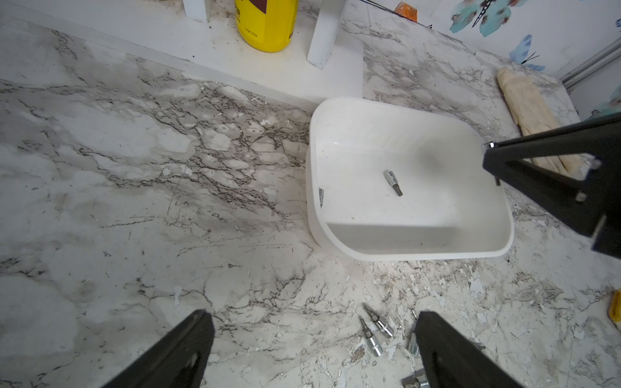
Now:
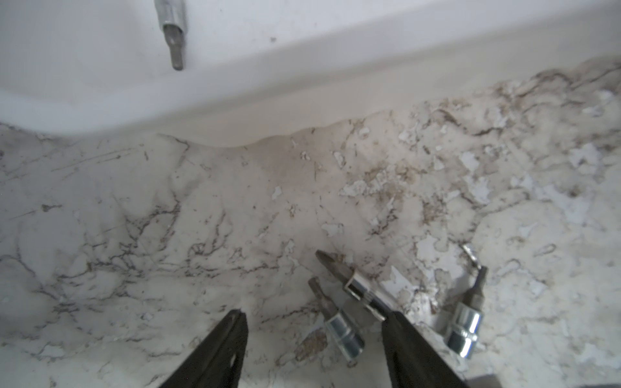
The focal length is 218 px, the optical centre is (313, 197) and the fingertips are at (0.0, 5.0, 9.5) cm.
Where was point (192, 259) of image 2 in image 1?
[307, 305]
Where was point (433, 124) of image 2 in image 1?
[402, 262]
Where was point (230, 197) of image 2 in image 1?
[328, 276]
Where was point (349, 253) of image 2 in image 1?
[374, 308]
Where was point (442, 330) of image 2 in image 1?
[406, 347]
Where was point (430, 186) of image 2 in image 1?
[401, 285]
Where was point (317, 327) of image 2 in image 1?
[361, 344]
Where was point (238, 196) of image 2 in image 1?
[332, 276]
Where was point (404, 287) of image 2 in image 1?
[393, 326]
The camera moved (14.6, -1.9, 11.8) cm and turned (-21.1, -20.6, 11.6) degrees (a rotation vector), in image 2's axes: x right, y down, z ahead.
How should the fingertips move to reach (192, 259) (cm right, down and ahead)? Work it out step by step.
In image 1: (307, 305)
Lens distortion: small
With the camera's turn undone = (307, 305) rotated by (21.1, 20.6, -11.6) degrees = (399, 212)
Disparity in x = 399 − 192 = 207 px
Pixels from centre = 399 − 313 = 86 px
Depth = (focal length × move right − pixels from centre × move ahead) / disparity = (218 × 14.6 − 86 × 11.8) / 207 = (3182.8 − 1014.8) / 207 = 2168 / 207 = 10.5 cm
Right of the camera ≈ -5.8 cm
Down from the camera ≈ 2.8 cm
From the fingertips = (right, down, depth) − fingertips = (-5.8, 2.8, 10.5) − (0.0, 5.0, 9.5) = (-5.8, -2.2, 1.0) cm
Would closing now pinch that exact spot? no
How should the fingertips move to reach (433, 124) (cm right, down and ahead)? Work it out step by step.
In image 1: (402, 262)
Lens distortion: small
With the camera's turn undone = (402, 262) rotated by (21.1, 20.6, -11.6) degrees = (516, 153)
Disparity in x = 516 − 433 = 83 px
Pixels from centre = 516 − 313 = 203 px
Depth = (focal length × move right − pixels from centre × move ahead) / disparity = (218 × 14.6 − 203 × 11.8) / 83 = (3182.8 − 2395.4) / 83 = 787.4 / 83 = 9.5 cm
Right of the camera ≈ 5.3 cm
Down from the camera ≈ -3.0 cm
From the fingertips = (right, down, depth) − fingertips = (5.3, -3.0, 9.5) − (0.0, 5.0, 9.5) = (5.3, -8.0, 0.0) cm
Would closing now pinch that exact spot? no
